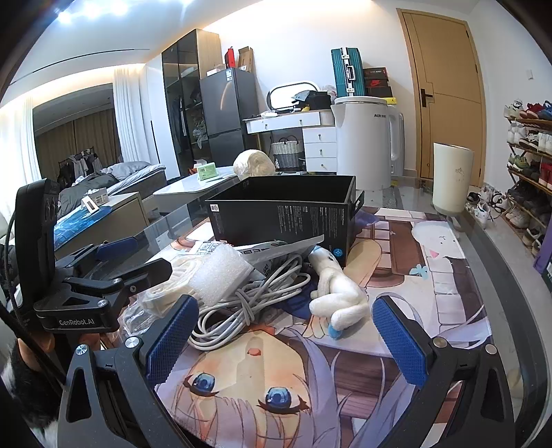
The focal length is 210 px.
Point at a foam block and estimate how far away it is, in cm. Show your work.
Location: (225, 270)
Edges: (204, 262), (234, 291)
Span in pixels = sqrt((234 - 204)^2 + (291 - 262)^2) = 42 px
True span ≈ 2.6 cm
Depth = focal length * true span / span in pixels = 210 * 2.6 / 42 = 13.0 cm
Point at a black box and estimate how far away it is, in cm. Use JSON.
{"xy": [290, 209], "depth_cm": 21.7}
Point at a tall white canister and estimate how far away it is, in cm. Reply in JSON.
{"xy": [453, 162], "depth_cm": 25.6}
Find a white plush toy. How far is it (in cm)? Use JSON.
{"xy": [340, 301], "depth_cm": 14.3}
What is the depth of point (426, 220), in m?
0.296
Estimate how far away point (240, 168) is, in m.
0.585
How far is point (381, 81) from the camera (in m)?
1.451
